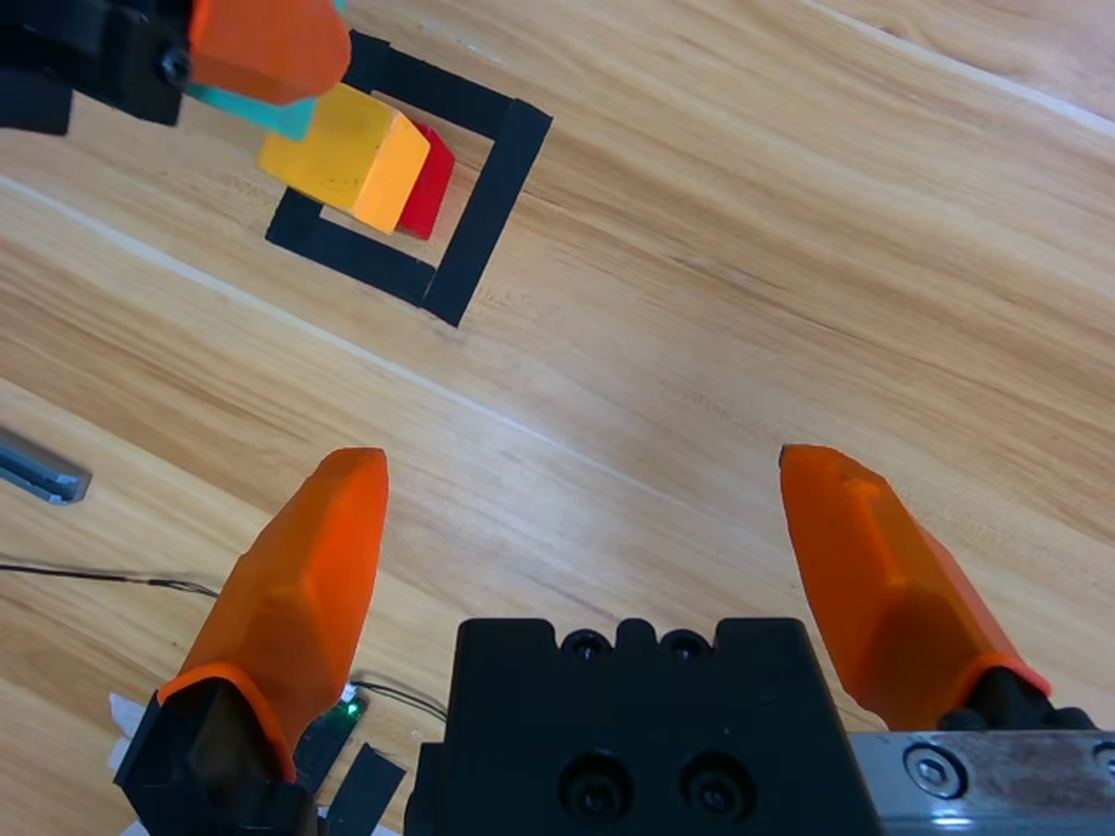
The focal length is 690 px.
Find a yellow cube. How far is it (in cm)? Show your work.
Location: (358, 161)
Edge pixels: (322, 200), (371, 98)
Size in the image = sqrt((371 - 322)**2 + (200 - 98)**2) = 113 px
Actual size ~ 3.8 cm
Depth = focal length * actual size / size in the image = 690 * 3.8 / 113 = 23.2 cm
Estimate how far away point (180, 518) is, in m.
0.33
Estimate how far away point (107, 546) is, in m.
0.34
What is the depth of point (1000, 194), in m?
0.28
